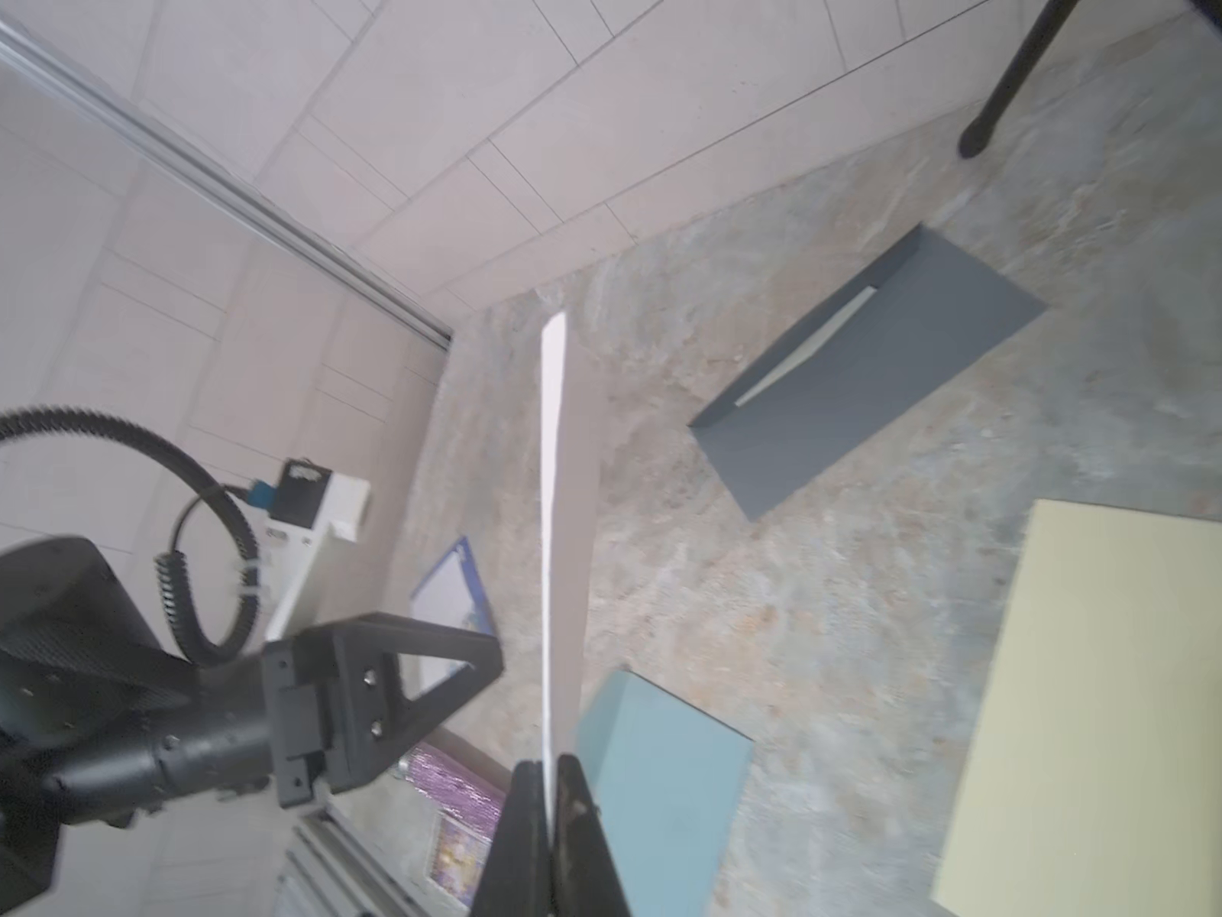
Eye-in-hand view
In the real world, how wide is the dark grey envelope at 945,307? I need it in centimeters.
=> Best guess: 10.8 cm.
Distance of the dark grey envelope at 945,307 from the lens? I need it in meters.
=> Roughly 0.369 m.
